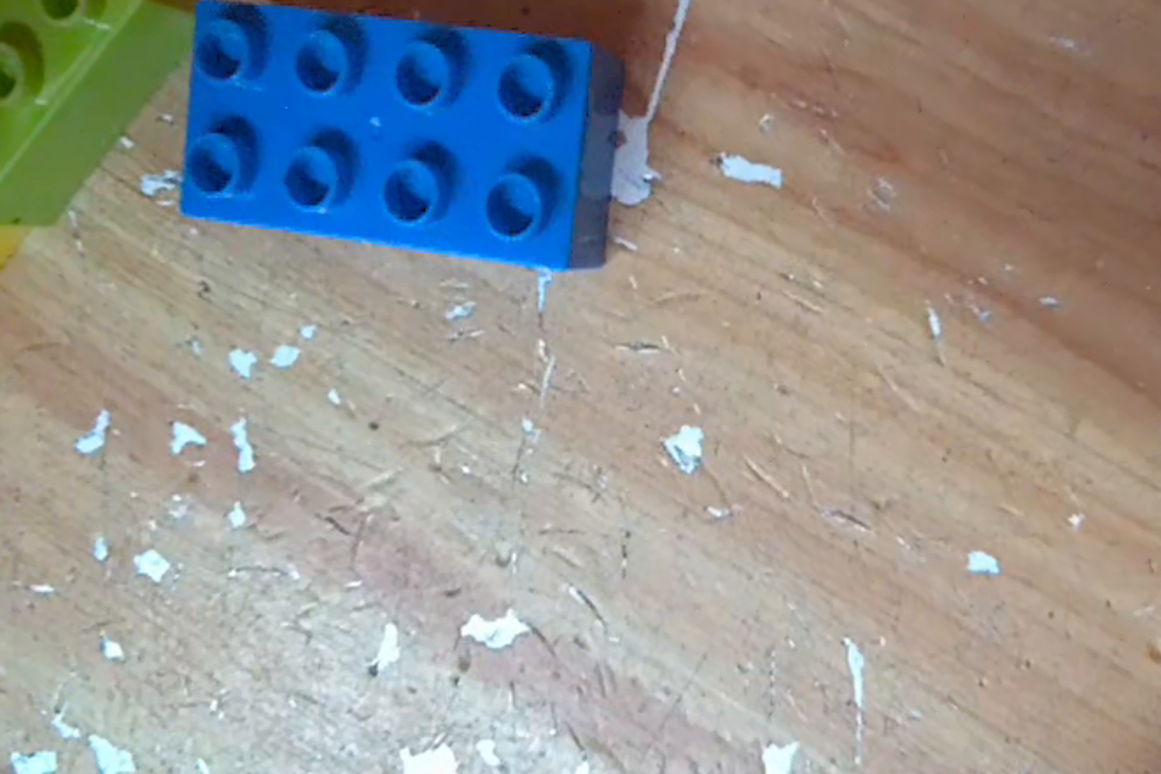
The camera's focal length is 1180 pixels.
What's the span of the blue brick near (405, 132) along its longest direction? 0.068 m
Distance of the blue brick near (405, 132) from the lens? 0.181 m
